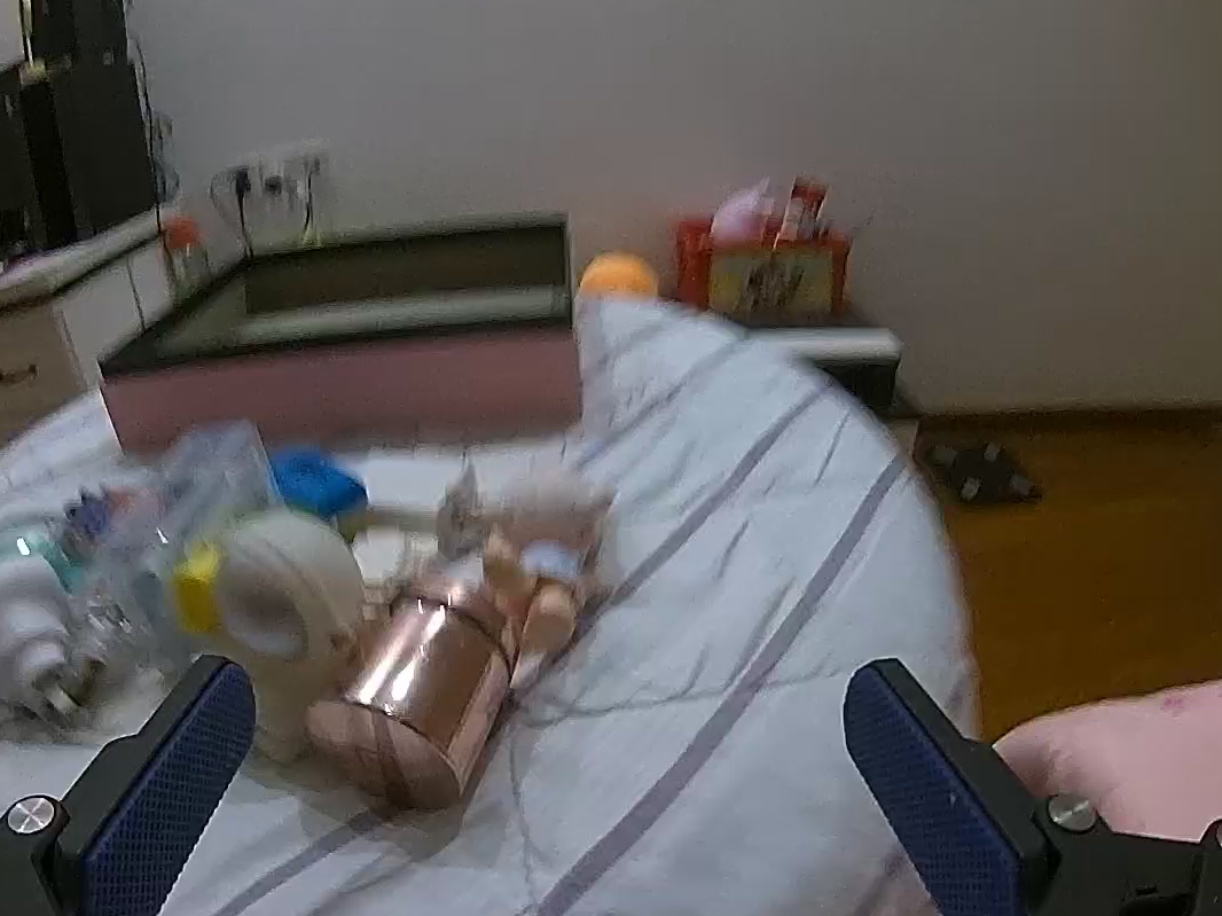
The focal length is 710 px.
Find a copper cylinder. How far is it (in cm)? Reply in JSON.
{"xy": [408, 727], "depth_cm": 16.5}
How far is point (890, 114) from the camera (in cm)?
127.8
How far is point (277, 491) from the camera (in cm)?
27.2
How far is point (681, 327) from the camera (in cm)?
45.8
